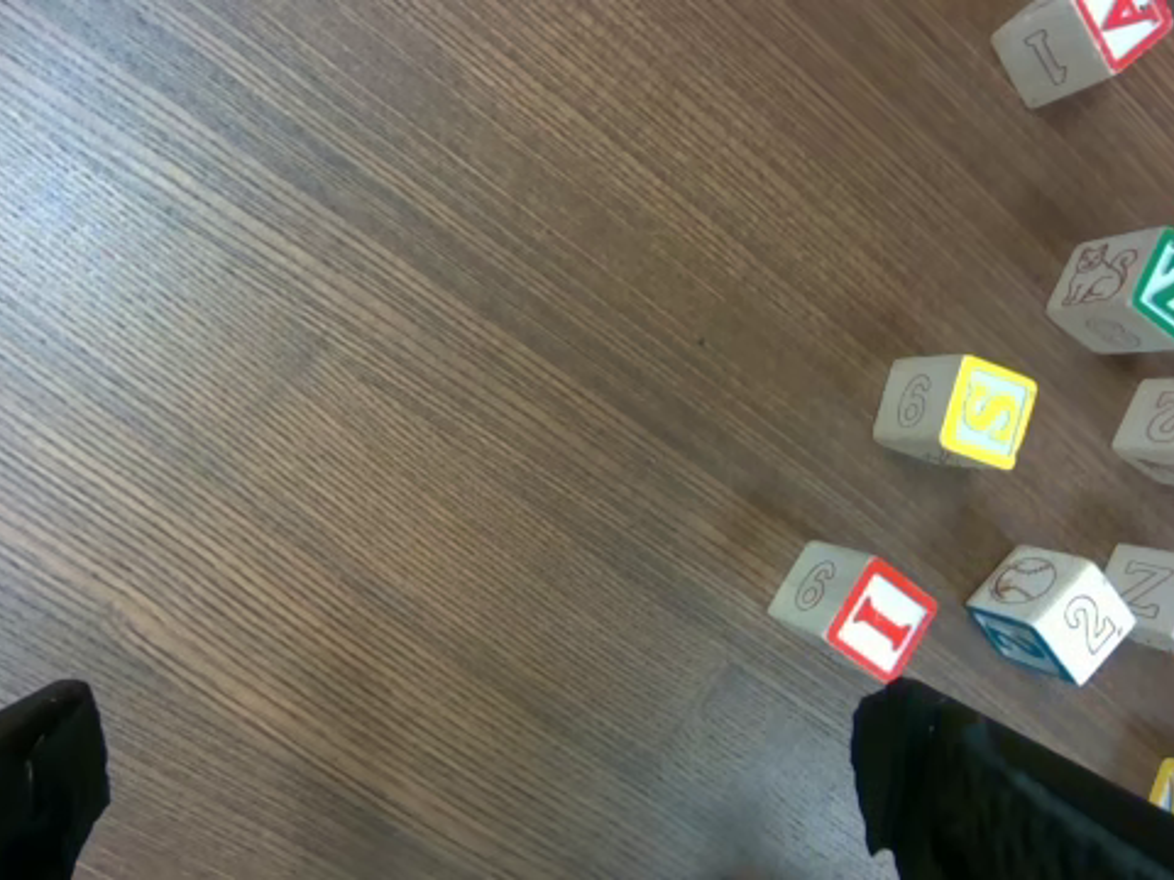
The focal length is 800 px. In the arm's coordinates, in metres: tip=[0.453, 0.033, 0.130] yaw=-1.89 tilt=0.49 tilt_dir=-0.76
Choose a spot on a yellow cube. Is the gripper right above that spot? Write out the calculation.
Yellow cube: at (962, 409)
Where the gripper would land: (385, 547)
Error right in the picture ~ 0.172 m
Error up in the picture ~ 0.042 m
Picture right, in the arm's axes = (cos(yaw), sin(yaw)) = (cos(-1.89), sin(-1.89)) = (-0.314, -0.949)
Picture up, in the arm's axes = (-sin(yaw), cos(yaw)) = (0.949, -0.314)
Move = error right * picture right + error up * picture up = 0.172 * (-0.314, -0.949) + 0.042 * (0.949, -0.314) = (-0.014, -0.176) m
Target = tip + move = (0.453, 0.033) + (-0.014, -0.176) = (0.439, -0.143) m
Distance to move = sqrt((-0.014)**2 + (-0.176)**2) = 0.177 m
Lined up (within 0.02 m)? 0.177 >= 0.02, so no
